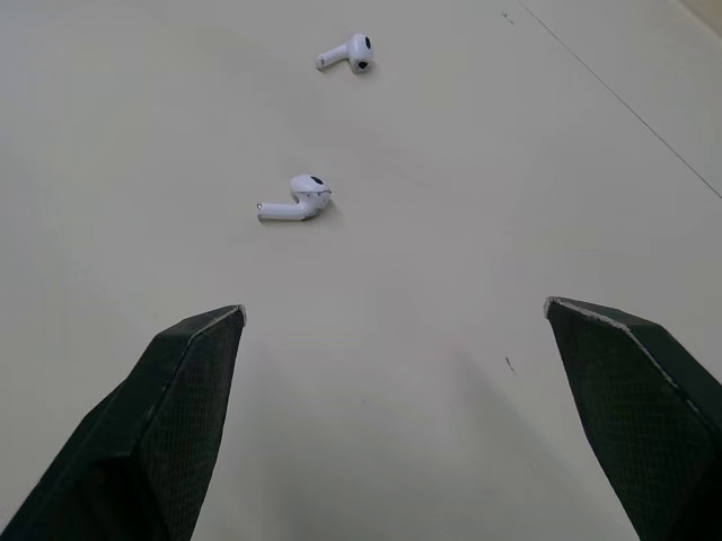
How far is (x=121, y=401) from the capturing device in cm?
6.2

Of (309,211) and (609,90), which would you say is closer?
(309,211)

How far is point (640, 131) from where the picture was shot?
260mm

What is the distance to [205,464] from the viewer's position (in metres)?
0.077

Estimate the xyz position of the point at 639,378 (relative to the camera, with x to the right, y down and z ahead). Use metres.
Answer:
(0.044, 0.017, 0.069)

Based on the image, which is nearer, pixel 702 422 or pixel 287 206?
pixel 702 422

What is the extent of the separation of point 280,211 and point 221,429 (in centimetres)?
10.0

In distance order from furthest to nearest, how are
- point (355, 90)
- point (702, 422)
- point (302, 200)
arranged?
point (355, 90)
point (302, 200)
point (702, 422)

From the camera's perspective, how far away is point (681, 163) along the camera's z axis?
257 millimetres

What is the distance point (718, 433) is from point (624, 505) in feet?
0.086

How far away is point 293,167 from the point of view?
0.192 metres

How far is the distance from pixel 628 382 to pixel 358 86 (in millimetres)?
194

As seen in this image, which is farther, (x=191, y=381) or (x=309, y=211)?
(x=309, y=211)

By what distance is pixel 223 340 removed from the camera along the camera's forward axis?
0.294 ft

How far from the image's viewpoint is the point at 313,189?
16.9 centimetres

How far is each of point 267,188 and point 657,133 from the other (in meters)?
0.237

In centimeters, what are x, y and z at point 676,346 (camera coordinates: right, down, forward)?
(5.0, 1.2, 6.9)

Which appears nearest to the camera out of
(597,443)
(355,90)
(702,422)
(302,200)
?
(702,422)

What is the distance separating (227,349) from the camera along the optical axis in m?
0.093

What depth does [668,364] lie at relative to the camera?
0.214 feet

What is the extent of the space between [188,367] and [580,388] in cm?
7.5

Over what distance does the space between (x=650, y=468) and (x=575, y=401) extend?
25 mm

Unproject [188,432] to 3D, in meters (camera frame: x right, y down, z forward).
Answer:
(-0.027, 0.026, 0.070)
